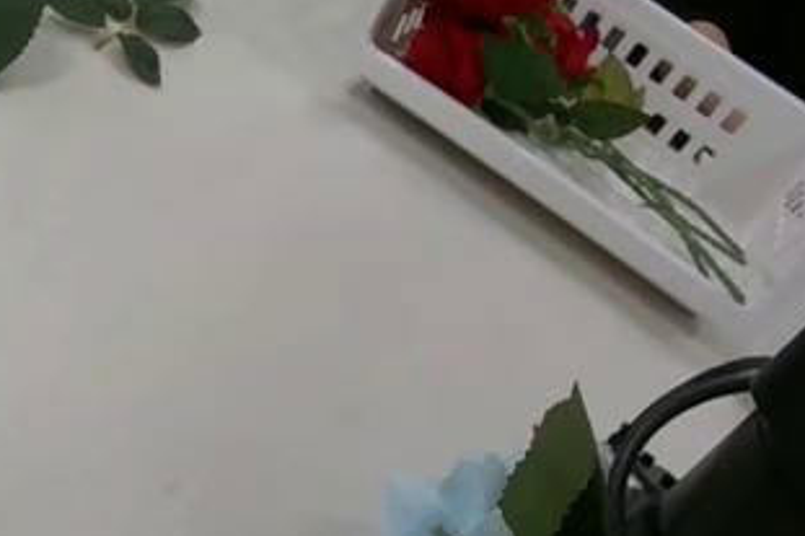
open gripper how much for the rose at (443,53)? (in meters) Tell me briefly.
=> Just about 0.056 m.
